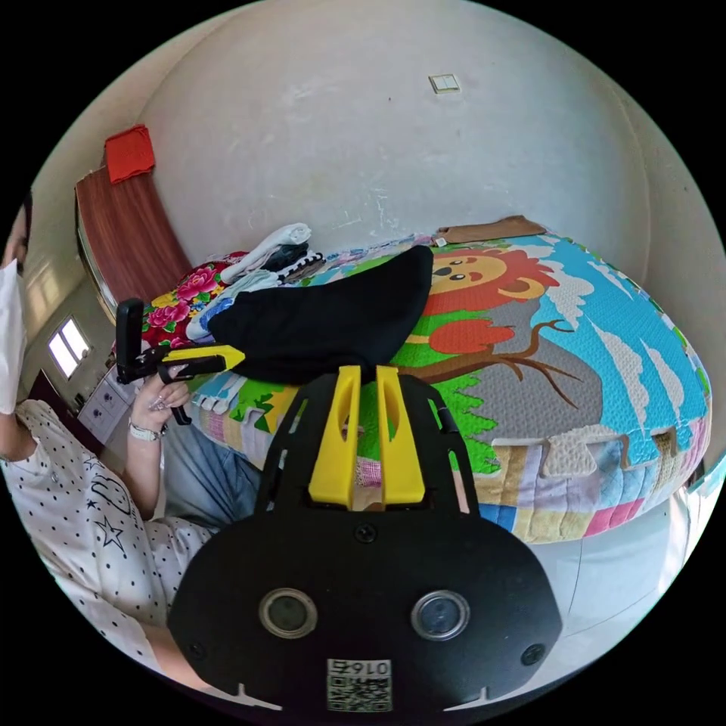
Is the spot at pixel (289,213) nearer the camera than the spot at pixel (460,234) is? Yes or no?
=> No
Could you work out the distance between the spot at pixel (505,358) and the spot at pixel (289,213)? In cm, please. Reply in plain English.
=> Straight line: 141.4 centimetres.
I need to know which of the spot at pixel (518,293) and the spot at pixel (308,487) is farther from the camera. Reply in plain English.
=> I think the spot at pixel (518,293).
So is the spot at pixel (505,358) further from the camera than 10 centimetres, would you say? Yes or no?
=> Yes
